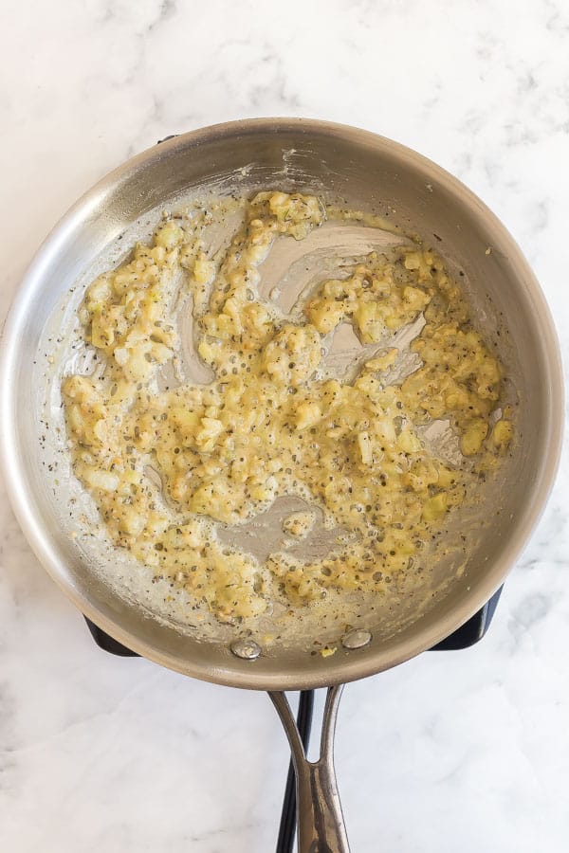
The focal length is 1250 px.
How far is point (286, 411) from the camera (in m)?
0.589
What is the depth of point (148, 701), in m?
0.604
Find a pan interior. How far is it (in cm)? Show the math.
Position in the image: (341, 612)
Opposite edges: (243, 684), (315, 131)
Size in pixels = sqrt((315 - 243)^2 + (684 - 131)^2) = 558 px
Physical size ≈ 26.0 cm
Distance from the camera = focal length * physical size / size in pixels = 1250 * 26.0 / 558 = 58.2 cm
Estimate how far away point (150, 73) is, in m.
0.603
